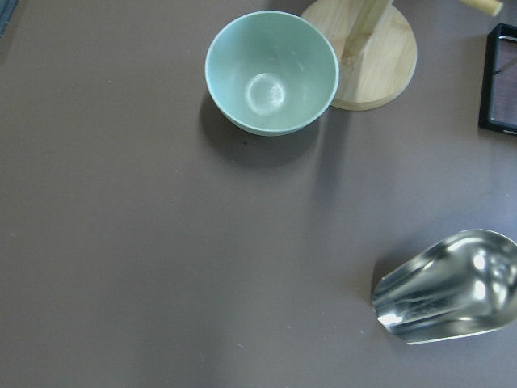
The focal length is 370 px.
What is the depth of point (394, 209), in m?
0.408
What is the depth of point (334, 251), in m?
0.396
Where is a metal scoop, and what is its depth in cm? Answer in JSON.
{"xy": [455, 290], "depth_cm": 36.5}
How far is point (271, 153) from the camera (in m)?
0.414
